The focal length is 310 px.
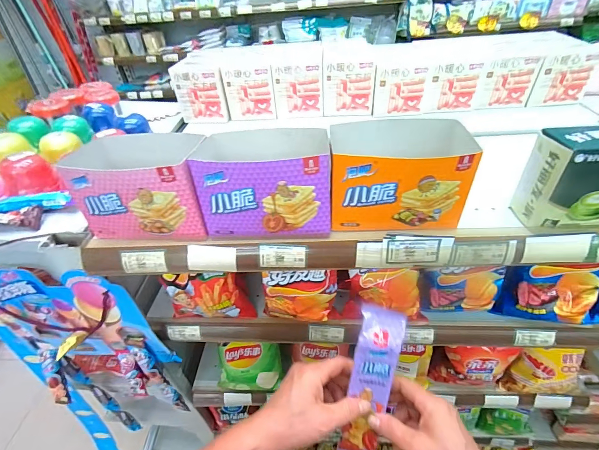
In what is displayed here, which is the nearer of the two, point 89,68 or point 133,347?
point 133,347

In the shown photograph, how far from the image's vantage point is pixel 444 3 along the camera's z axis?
148.7 cm

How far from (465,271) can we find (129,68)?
2.364 meters

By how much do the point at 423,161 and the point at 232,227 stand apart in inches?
9.40

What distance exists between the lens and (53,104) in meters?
0.680

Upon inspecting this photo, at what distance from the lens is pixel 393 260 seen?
38.6 centimetres

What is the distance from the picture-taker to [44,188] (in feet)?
1.668

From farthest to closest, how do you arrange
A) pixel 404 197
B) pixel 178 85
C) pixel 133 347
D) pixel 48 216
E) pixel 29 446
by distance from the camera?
1. pixel 29 446
2. pixel 178 85
3. pixel 133 347
4. pixel 48 216
5. pixel 404 197

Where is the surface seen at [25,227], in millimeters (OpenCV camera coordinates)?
(-396, 3, 443)

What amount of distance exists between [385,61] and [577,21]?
62.65 inches

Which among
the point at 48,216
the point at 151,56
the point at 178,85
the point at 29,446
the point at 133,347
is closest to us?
the point at 48,216

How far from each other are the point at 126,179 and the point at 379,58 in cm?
54.0

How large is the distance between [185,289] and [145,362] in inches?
7.83

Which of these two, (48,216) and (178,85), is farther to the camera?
(178,85)

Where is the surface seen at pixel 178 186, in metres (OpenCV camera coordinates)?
(-0.141, -0.045, 0.357)

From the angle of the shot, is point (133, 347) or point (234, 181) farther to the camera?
point (133, 347)

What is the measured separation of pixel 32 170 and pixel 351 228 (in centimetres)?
51.1

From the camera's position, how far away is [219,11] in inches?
62.59

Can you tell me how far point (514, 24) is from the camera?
1.510 m

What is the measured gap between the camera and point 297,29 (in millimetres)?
1641

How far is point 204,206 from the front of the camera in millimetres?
380

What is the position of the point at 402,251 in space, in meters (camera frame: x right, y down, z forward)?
(0.127, 0.033, 0.379)

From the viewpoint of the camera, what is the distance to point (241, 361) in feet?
2.164
